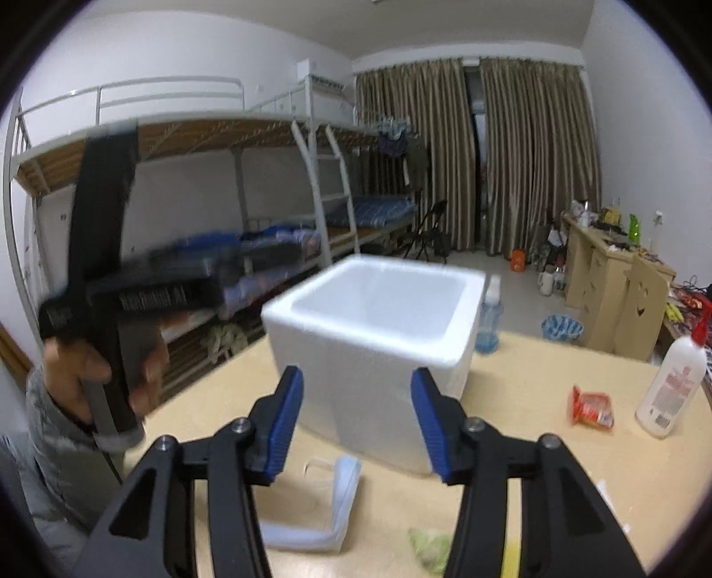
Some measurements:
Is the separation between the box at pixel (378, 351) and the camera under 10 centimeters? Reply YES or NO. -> NO.
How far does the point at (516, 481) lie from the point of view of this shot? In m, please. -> 0.209 meters, roughly.
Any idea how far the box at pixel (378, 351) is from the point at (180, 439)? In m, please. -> Looks like 0.314 meters.
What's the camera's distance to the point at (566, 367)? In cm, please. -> 35.0 centimeters or so.
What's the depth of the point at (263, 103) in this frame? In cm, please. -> Maybe 171.6 centimeters.
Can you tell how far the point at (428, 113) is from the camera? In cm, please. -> Estimated at 283.6 centimeters.
